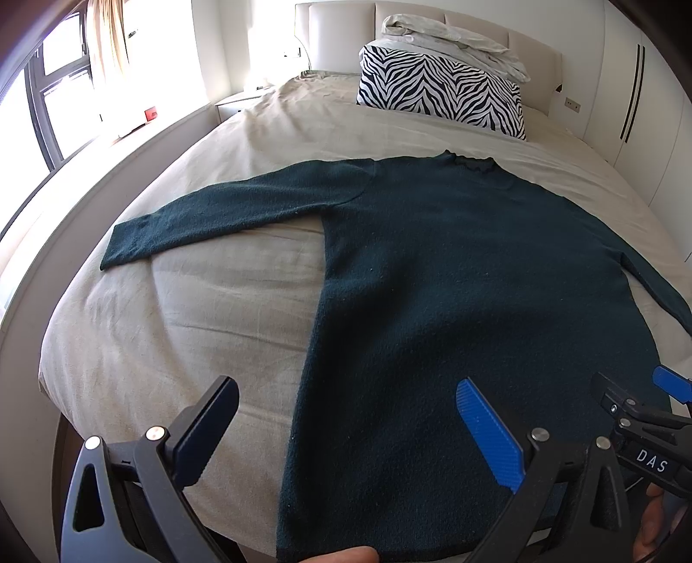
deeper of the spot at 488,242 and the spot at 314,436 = The spot at 488,242
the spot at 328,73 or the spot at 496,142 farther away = The spot at 328,73
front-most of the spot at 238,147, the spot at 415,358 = The spot at 415,358
